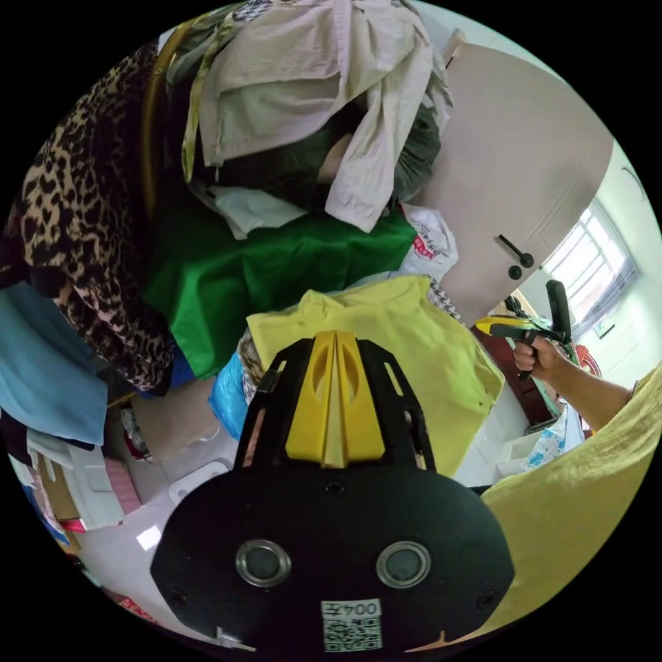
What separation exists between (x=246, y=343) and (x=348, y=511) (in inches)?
8.61

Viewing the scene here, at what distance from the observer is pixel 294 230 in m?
0.29

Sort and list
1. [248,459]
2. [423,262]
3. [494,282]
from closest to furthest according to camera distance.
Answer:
[248,459]
[423,262]
[494,282]

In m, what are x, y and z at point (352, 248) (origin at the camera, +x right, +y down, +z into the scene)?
(0.037, -0.181, 0.370)

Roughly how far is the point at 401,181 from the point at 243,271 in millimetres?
391

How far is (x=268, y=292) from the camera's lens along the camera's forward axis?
318mm

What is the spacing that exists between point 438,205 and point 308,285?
1.07m

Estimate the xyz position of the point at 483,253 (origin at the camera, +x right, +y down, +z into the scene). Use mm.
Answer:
(753, -424, 753)

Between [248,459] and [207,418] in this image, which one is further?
[207,418]

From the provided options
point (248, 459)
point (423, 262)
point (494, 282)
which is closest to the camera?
point (248, 459)

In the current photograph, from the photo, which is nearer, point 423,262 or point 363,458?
point 363,458

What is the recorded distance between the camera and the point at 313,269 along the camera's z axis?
34.6 centimetres

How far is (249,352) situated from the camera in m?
0.22

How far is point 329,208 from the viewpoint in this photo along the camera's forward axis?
0.947 feet

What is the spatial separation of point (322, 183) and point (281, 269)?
0.17 meters

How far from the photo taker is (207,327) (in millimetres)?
253

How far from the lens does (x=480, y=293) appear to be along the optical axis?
32.83 inches

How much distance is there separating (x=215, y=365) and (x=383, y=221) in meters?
0.49

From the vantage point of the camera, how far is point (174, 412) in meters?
0.57

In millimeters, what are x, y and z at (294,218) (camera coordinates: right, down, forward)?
(-69, -211, 305)

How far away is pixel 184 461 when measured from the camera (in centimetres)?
67.7

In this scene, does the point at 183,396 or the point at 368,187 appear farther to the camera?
the point at 183,396

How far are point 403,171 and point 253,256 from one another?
0.38 m
